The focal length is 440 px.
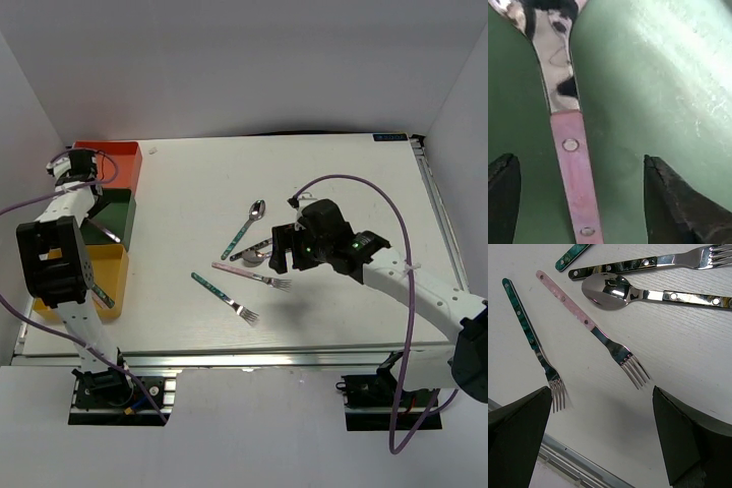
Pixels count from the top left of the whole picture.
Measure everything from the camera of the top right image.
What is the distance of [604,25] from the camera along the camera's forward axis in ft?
0.631

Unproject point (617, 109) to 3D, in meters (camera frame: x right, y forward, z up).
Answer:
(0.003, 0.200, 0.006)

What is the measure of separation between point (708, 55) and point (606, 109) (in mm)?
52

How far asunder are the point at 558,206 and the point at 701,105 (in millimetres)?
83

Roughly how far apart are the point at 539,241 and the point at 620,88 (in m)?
0.085

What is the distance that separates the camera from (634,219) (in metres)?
0.212

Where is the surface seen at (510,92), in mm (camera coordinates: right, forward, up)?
(-46, 198, 14)

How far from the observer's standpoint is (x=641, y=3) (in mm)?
191

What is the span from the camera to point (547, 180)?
0.207 meters

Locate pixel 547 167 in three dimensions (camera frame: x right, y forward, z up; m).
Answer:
(-0.030, 0.206, -0.021)

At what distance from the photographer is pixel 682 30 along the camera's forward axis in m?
0.193

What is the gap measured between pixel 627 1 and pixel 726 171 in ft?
0.301

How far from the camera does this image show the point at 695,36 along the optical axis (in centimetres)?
19.4

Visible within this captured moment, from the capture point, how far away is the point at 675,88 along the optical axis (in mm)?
199

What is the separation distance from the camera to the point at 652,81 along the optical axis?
19.8 cm

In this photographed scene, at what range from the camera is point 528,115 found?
200 mm
